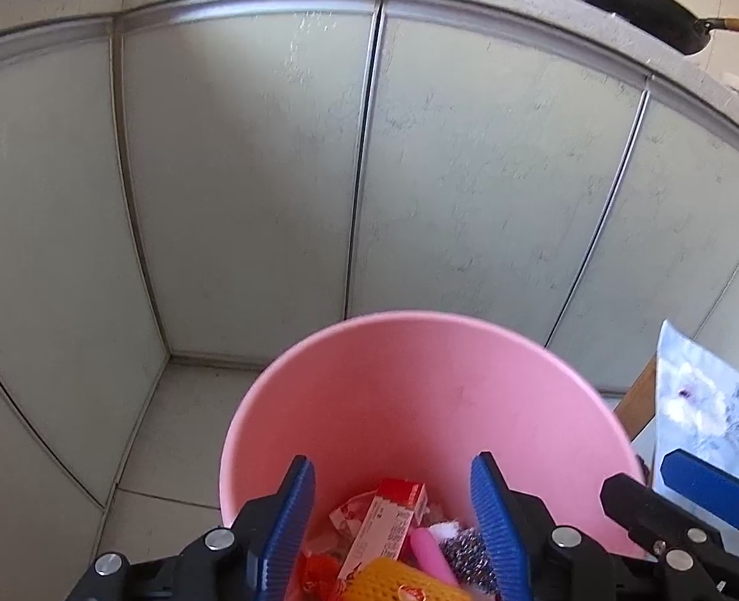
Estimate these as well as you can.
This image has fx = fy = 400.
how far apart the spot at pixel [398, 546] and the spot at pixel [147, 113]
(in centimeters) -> 63.9 cm or so.
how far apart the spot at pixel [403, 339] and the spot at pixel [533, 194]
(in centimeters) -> 41.6 cm or so.
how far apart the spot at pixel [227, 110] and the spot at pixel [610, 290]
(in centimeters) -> 70.4 cm or so.
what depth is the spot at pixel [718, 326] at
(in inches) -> Roughly 25.9 in.
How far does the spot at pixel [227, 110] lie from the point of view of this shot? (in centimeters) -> About 49.3 cm.
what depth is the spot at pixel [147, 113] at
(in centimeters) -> The depth is 48.5 cm.
